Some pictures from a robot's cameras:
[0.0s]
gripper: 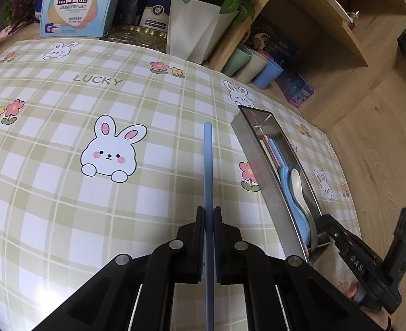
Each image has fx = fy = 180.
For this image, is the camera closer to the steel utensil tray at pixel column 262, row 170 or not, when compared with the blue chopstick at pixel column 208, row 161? No.
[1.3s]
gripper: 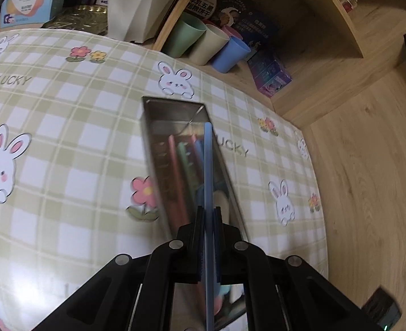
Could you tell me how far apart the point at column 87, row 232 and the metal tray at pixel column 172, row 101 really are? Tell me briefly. ~18.6 cm
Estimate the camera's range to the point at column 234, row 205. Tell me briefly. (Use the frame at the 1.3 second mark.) Somewhere near 20.6 cm.
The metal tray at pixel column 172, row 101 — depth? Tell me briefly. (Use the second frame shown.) Close to 21.8 cm.
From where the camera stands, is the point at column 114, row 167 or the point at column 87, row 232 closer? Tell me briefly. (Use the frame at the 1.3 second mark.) Should be the point at column 87, row 232.
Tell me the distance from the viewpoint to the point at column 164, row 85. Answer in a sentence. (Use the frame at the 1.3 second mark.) The depth is 27.8 cm.
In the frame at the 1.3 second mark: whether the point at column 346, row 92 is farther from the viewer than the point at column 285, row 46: No.
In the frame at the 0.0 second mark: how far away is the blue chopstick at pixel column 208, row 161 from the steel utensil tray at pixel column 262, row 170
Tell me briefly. Around 13.6 cm, point to point.
